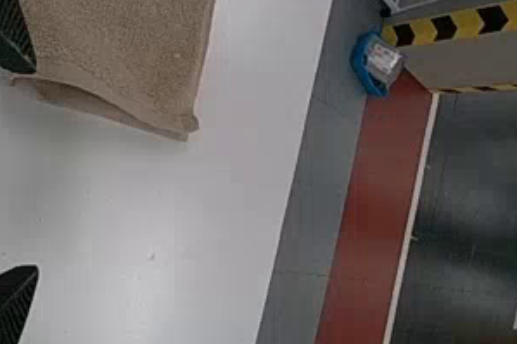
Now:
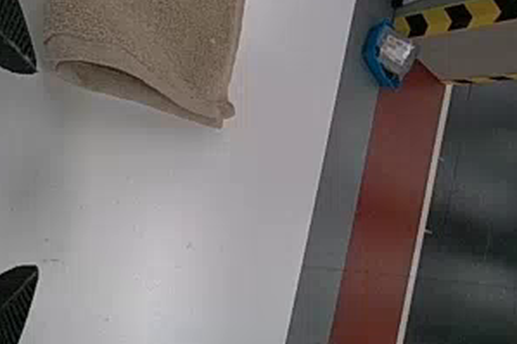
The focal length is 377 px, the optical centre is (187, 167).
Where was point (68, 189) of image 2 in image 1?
[26, 202]
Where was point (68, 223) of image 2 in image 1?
[26, 236]
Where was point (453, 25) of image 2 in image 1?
[439, 35]
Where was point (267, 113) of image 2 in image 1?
[235, 125]
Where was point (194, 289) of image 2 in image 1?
[159, 301]
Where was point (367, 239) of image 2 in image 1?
[353, 245]
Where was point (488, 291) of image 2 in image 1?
[473, 297]
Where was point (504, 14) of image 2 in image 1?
[487, 27]
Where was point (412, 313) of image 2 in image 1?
[398, 319]
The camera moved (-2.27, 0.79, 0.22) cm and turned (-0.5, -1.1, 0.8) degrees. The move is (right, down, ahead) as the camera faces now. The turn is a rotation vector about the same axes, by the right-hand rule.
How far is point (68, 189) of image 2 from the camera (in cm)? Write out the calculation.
Same point in image 1: (26, 202)
Lens distortion: small
Without the rotation = (26, 202) rotated by (0.5, 1.1, -0.8) degrees = (35, 201)
Disparity in x = 35 − 68 = -33 px
Pixels from centre = 35 − 187 = -152 px
Depth = (focal length × move right − pixels from centre × move ahead) ÷ disparity = (377 × (-2.27) − (-152) × 0.22) ÷ (-33) = (-855.79 − (-33.44)) ÷ (-33) = -822.35 ÷ (-33) = 24.9 cm
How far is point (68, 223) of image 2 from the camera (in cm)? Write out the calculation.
Same point in image 1: (26, 236)
Lens distortion: small
Without the rotation = (26, 236) rotated by (0.5, 1.1, -0.8) degrees = (36, 234)
Disparity in x = 36 − 68 = -32 px
Pixels from centre = 36 − 187 = -151 px
Depth = (focal length × move right − pixels from centre × move ahead) ÷ disparity = (377 × (-2.27) − (-151) × 0.22) ÷ (-32) = (-855.79 − (-33.22)) ÷ (-32) = -822.57 ÷ (-32) = 25.7 cm
